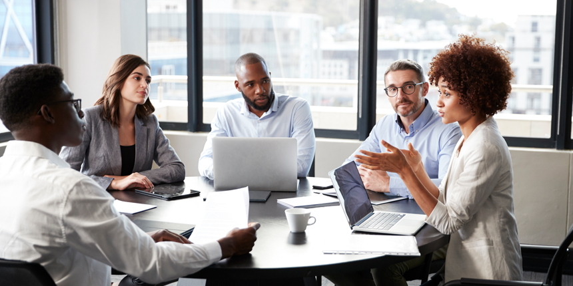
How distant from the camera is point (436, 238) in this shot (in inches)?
58.7

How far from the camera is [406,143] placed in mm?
2482

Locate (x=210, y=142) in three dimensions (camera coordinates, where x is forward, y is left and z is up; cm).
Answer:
(256, 42, 0)

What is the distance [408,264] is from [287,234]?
0.62 m

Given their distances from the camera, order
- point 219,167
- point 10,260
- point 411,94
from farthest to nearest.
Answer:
point 411,94 → point 219,167 → point 10,260

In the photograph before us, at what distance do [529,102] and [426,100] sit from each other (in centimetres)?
152

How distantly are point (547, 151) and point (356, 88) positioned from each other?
4.82 ft

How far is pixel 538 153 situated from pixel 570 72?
24.7 inches

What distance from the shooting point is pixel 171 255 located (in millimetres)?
1136

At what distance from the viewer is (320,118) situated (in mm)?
3963

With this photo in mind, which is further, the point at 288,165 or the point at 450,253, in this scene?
the point at 288,165

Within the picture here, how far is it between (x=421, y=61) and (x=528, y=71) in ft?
2.54

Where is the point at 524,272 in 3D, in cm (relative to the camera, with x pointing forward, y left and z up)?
(322, -164, -90)

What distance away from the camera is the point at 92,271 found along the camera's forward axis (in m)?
1.19

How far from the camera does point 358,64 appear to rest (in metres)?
3.80

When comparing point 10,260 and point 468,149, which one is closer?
point 10,260

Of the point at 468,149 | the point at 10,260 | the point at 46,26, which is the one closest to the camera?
the point at 10,260

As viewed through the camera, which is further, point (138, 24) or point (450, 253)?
point (138, 24)

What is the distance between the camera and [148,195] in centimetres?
204

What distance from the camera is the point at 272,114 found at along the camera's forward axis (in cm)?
284

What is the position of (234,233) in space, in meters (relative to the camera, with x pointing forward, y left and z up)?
(1.31, 0.15, -0.26)

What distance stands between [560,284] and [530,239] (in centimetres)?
198

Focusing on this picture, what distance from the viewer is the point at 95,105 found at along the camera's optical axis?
248cm
